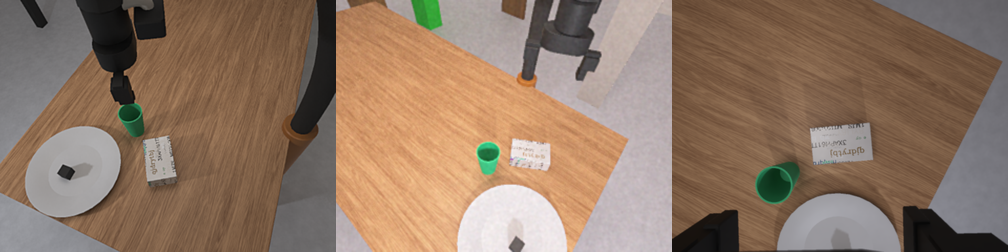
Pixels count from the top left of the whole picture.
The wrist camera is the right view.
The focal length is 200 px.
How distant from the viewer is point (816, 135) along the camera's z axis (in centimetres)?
39.3

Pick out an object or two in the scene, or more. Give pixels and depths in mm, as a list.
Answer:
- cup [777,182]: 413 mm
- box [841,143]: 391 mm

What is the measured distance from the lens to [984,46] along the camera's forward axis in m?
1.208

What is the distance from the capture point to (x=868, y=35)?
0.432 metres

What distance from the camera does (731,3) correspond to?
442 mm

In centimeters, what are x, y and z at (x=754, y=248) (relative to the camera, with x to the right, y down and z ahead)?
(-19.2, 27.7, 44.6)

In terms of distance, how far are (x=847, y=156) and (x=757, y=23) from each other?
0.353 meters

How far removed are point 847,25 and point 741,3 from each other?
0.801ft

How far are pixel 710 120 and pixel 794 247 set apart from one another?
1.111 ft

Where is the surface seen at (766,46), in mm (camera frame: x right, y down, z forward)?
(-164, -176, 440)

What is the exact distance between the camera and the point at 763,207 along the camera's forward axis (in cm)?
44.4

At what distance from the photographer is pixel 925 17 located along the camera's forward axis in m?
1.219

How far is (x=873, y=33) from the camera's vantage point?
43.1 cm

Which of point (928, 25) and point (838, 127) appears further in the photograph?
point (928, 25)

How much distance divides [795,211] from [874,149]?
214 millimetres

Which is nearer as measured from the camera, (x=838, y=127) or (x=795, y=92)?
(x=838, y=127)

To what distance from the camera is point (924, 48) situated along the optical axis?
1.403 feet
